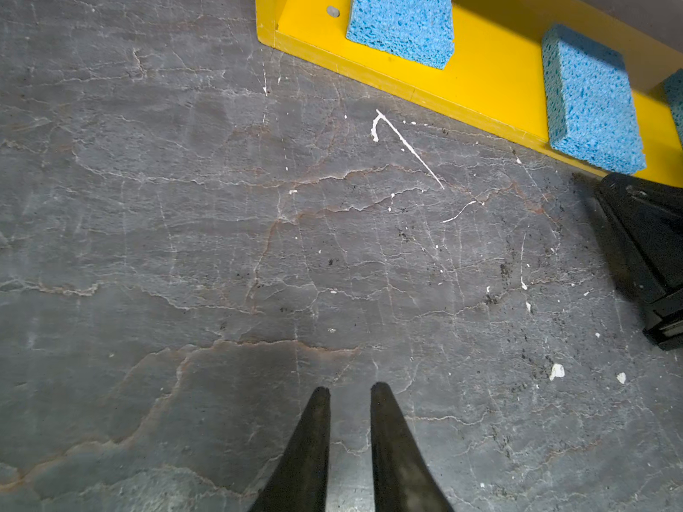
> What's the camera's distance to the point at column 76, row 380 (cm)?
12.5
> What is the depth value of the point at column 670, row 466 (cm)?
17.4
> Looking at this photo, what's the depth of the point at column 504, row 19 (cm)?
24.1
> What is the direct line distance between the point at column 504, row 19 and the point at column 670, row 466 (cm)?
33.0
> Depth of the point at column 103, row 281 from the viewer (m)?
0.136
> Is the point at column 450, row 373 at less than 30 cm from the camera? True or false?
True
